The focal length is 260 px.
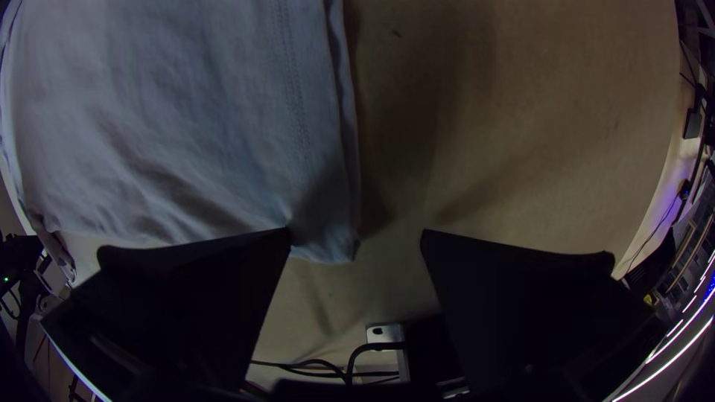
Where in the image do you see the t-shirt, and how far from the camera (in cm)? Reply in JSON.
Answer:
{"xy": [320, 246], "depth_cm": 11.6}

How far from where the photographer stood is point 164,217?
4.43 inches

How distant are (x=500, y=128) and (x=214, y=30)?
0.121 m

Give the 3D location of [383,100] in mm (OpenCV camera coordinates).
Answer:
(10, -25, 91)

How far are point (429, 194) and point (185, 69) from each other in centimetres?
11.7

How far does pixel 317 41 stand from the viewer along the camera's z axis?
0.079 meters

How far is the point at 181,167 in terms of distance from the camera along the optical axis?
0.100m

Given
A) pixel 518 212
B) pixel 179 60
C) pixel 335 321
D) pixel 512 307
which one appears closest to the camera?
pixel 512 307

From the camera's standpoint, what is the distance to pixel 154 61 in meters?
0.077

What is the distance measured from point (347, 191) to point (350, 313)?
0.339 feet

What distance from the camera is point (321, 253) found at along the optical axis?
0.119 meters

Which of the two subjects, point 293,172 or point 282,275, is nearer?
point 293,172

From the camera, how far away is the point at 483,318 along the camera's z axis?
0.064 meters

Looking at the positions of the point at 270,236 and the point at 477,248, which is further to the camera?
the point at 270,236

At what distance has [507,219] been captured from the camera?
0.120m

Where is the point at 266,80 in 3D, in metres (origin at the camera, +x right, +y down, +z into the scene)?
(-0.033, -0.032, 0.085)

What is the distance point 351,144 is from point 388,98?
0.073 ft

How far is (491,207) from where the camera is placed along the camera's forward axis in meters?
0.115
